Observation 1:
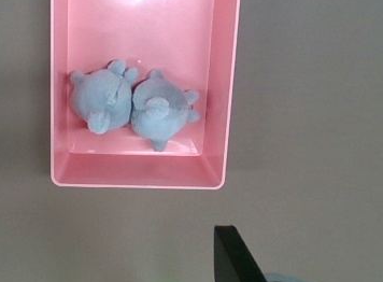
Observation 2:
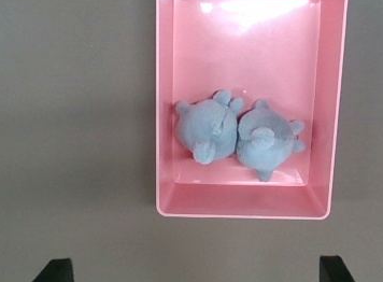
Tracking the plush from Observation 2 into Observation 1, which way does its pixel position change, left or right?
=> left
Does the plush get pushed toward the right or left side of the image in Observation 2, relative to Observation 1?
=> right
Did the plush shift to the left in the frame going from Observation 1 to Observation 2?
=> no
